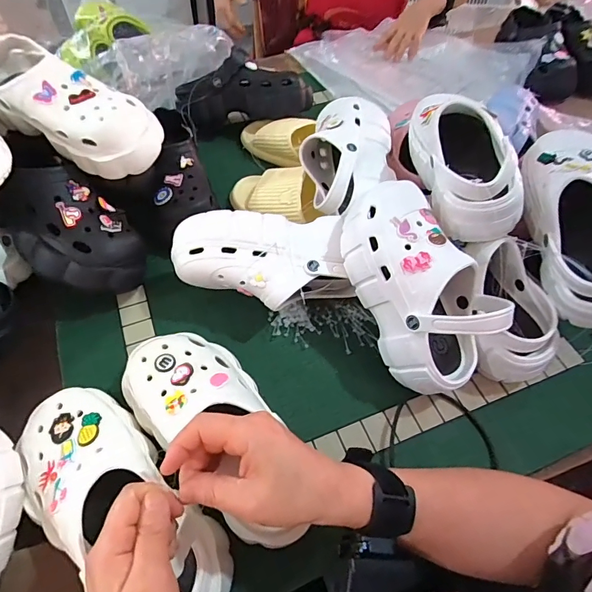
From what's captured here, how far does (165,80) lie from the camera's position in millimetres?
728

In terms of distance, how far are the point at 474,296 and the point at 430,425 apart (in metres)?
0.162

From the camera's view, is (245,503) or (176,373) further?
(176,373)

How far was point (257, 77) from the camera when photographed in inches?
28.50

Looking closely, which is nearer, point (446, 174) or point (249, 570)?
point (249, 570)

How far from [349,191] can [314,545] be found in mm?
414

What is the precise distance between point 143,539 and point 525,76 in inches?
39.26

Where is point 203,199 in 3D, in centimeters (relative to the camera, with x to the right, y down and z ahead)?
(-13.5, -14.1, 60.1)

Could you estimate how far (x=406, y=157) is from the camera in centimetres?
61.7

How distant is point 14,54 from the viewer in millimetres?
564

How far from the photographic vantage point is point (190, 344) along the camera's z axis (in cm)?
47.5

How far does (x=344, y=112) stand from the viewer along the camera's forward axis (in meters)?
0.617

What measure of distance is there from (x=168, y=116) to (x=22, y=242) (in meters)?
0.317

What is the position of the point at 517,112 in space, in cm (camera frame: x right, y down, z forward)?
(34.8, -28.9, 64.6)

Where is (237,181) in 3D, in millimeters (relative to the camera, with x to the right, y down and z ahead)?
(-99, -193, 693)

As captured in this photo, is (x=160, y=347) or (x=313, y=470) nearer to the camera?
(x=313, y=470)

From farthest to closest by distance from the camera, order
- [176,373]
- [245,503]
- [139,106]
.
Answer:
[139,106], [176,373], [245,503]

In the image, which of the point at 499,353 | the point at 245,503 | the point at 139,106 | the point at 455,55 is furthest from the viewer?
the point at 455,55

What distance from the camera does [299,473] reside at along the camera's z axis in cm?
28.1

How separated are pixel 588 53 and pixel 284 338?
0.895 metres

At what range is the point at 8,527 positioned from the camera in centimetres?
36.1

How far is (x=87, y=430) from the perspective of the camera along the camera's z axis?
1.310 ft

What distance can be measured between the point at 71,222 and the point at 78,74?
187mm
